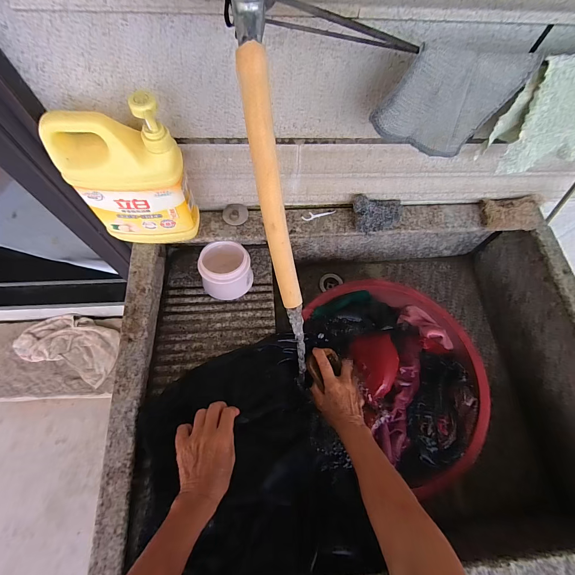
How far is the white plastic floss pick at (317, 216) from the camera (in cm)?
57.6
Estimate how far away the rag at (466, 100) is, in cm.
33.8
